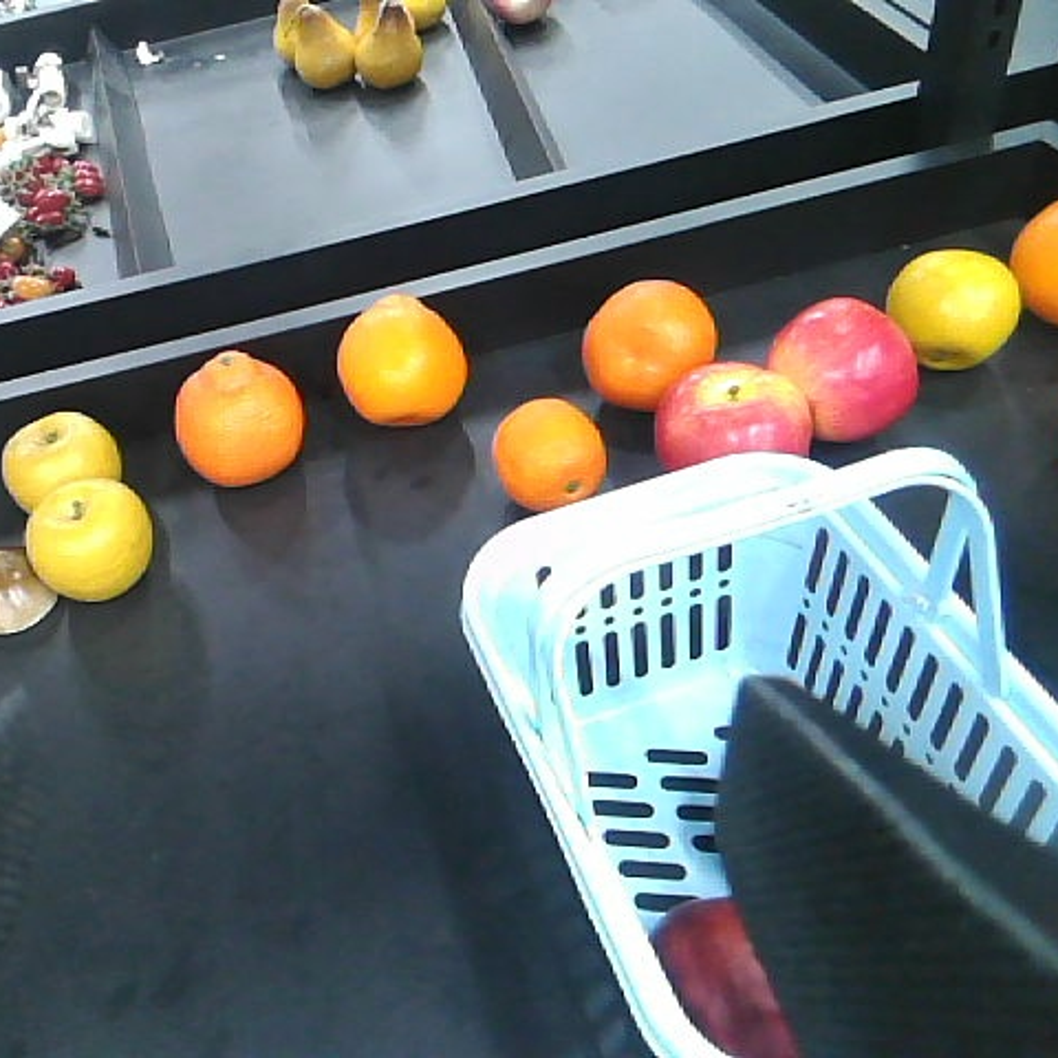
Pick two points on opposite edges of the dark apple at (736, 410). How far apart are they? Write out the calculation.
Actual span ≈ 9.1 cm
Endpoints: (655, 419), (808, 403)
Apparent span = √((808 − 655)² + (419 − 403)²) = 154 px
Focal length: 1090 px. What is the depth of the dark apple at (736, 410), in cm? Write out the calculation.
Distance = focal length × actual span ÷ apparent span = 1090 × 9.1 ÷ 154 = 64.4 cm
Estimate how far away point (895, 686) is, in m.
0.512
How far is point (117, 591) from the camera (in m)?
0.722
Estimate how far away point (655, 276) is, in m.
0.855
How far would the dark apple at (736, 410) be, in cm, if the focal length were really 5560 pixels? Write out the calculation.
Distance = focal length × actual span ÷ apparent span = 5560 × 9.1 ÷ 154 = 328.5 cm
